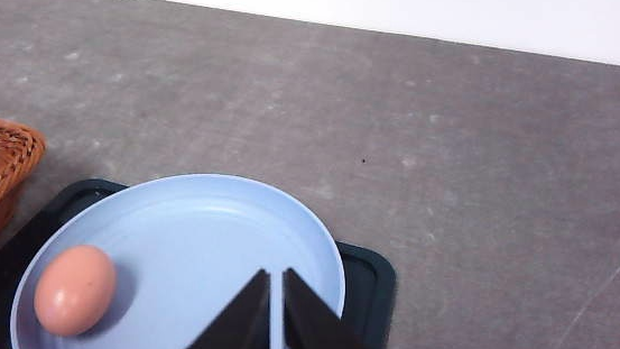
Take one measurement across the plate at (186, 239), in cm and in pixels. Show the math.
True size ≈ 19.4 cm
Edges: (13, 306), (343, 284)
Size in pixels = sqrt((343 - 13)^2 + (306 - 284)^2) = 331 px
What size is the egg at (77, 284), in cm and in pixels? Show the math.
True size ≈ 5.3 cm
Edges: (53, 332), (96, 248)
Size in pixels = sqrt((96 - 53)^2 + (332 - 248)^2) = 94 px
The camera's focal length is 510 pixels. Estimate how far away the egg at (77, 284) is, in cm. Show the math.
Depth = focal length * true size / size in pixels = 510 * 5.3 / 94 = 28.8 cm
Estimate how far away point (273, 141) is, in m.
0.482
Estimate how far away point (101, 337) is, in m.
0.307
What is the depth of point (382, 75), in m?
0.591
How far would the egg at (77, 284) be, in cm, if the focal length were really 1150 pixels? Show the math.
Depth = focal length * true size / size in pixels = 1150 * 5.3 / 94 = 64.8 cm
